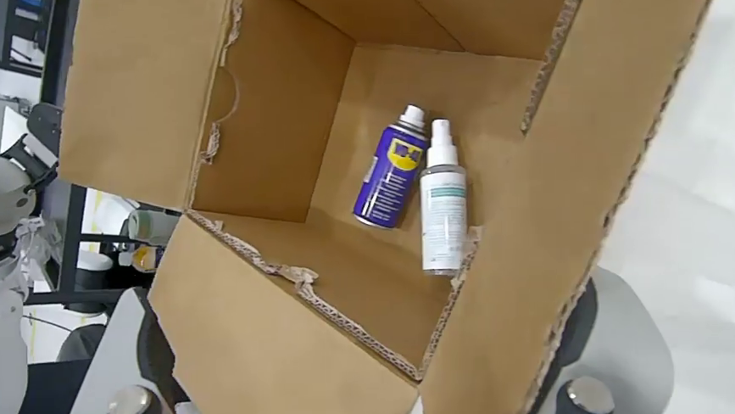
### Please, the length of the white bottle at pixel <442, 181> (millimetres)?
Roughly 140 mm

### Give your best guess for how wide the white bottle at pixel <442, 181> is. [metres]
Roughly 0.038 m

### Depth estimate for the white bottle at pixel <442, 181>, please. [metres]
Roughly 0.355 m

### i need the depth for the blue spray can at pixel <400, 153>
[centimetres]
Roughly 38.9 cm

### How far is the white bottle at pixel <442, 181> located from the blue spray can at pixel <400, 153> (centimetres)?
Roughly 5.8 cm

